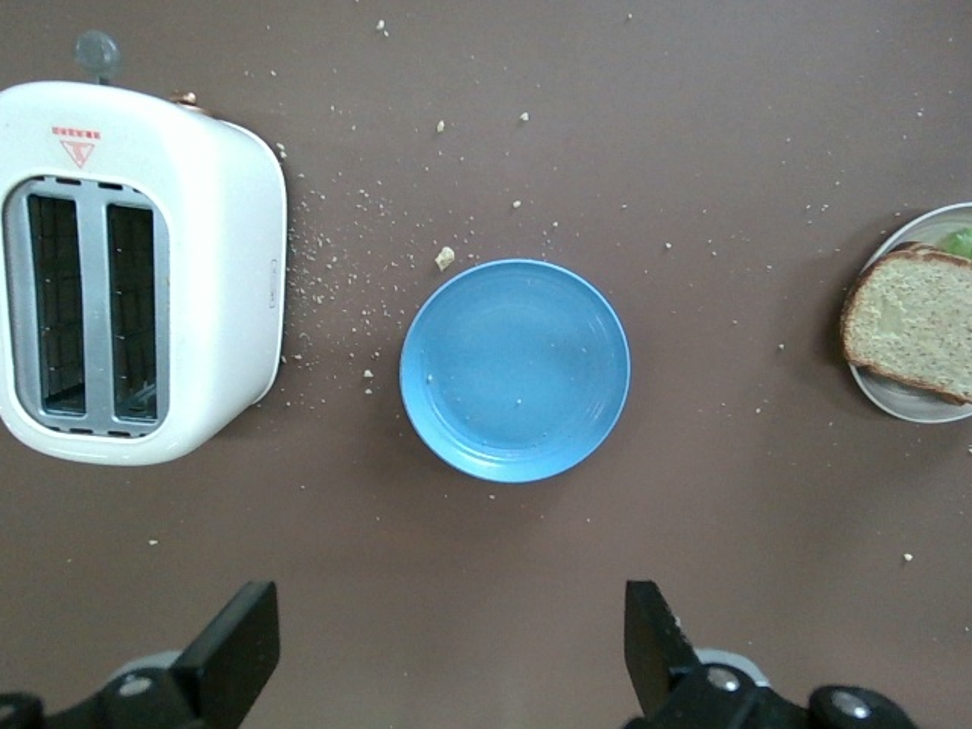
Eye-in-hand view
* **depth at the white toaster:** 32.5 cm.
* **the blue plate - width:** 19.6 cm.
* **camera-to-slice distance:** 49.9 cm.
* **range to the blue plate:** 51.8 cm.
